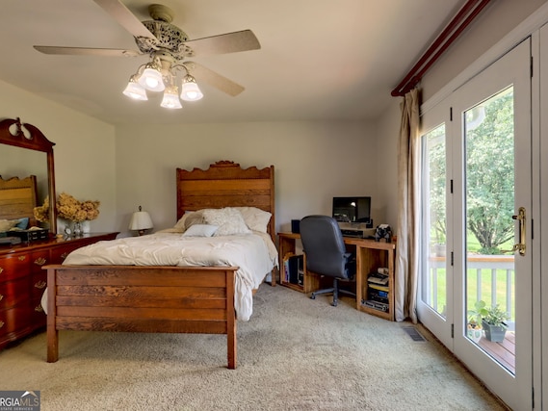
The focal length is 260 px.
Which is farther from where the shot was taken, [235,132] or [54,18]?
[235,132]

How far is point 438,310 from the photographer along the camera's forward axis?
2.12 meters

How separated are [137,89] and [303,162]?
8.41ft

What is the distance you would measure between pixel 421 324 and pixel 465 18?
2.46 m

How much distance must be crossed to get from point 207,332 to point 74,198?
8.48 ft

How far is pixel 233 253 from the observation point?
204cm

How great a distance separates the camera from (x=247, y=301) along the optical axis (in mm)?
1886

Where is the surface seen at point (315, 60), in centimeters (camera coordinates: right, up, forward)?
(36, 123, 214)

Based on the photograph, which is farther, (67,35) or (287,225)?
(287,225)

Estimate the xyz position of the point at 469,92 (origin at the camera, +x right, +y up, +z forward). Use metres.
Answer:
(1.32, 0.76, 1.65)

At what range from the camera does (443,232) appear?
201 cm

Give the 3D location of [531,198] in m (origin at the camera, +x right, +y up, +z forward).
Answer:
(1.29, 0.03, 1.21)

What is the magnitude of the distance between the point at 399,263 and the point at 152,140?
3.89m

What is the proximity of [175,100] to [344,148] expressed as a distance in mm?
2640

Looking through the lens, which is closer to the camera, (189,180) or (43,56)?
(43,56)

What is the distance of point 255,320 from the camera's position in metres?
2.58

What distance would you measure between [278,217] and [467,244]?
8.44ft

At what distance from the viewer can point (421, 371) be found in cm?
172

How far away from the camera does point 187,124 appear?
4.06m

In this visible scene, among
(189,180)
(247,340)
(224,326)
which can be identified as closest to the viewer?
(224,326)

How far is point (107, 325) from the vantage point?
196 centimetres

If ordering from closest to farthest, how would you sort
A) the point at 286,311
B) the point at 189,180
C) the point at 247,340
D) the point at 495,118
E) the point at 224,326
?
the point at 495,118, the point at 224,326, the point at 247,340, the point at 286,311, the point at 189,180

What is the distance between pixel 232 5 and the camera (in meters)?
1.56
